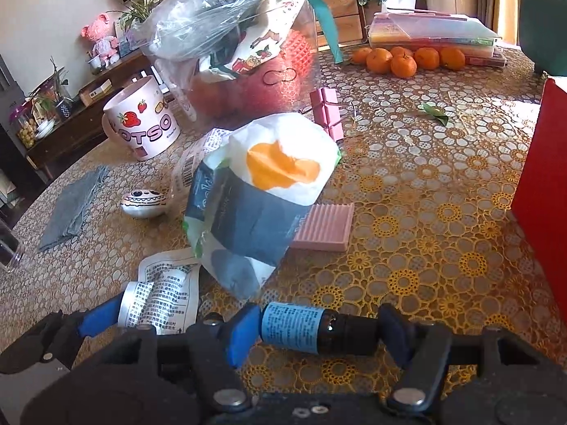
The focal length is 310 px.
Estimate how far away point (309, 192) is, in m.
0.159
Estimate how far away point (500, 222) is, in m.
0.196
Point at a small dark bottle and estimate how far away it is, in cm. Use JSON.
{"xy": [303, 329], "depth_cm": 13.0}
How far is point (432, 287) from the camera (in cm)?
18.0
